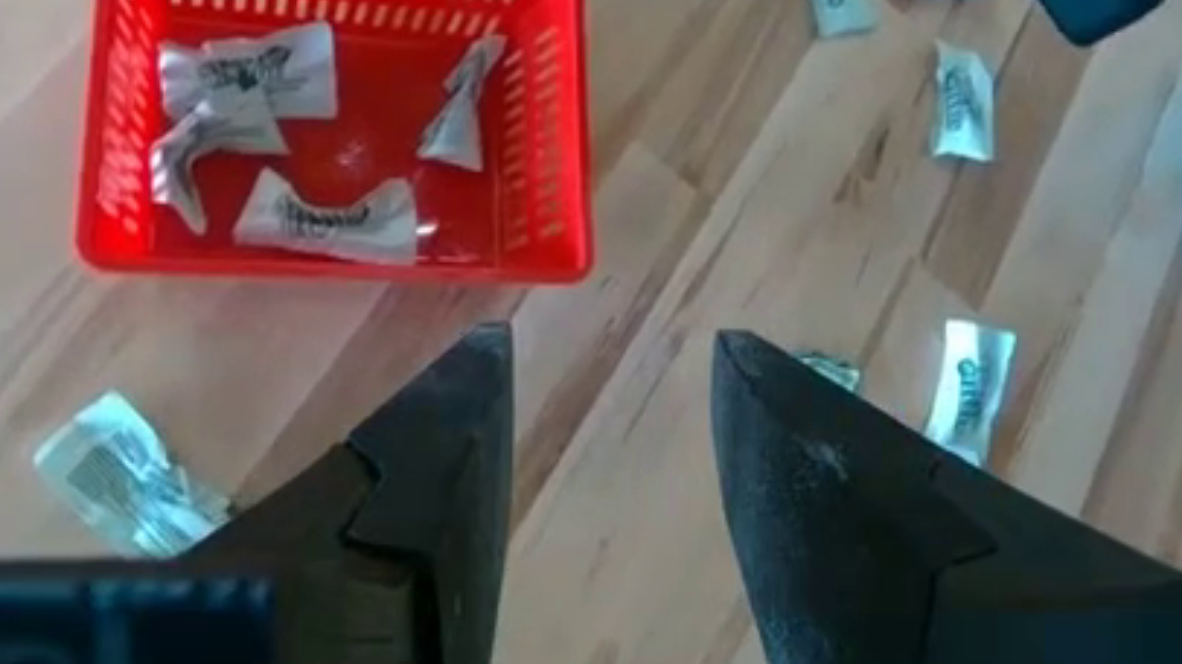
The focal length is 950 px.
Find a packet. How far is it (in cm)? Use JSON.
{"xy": [368, 231], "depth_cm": 33.0}
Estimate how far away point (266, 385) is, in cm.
31.6
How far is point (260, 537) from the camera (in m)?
0.061
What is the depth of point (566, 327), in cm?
35.7
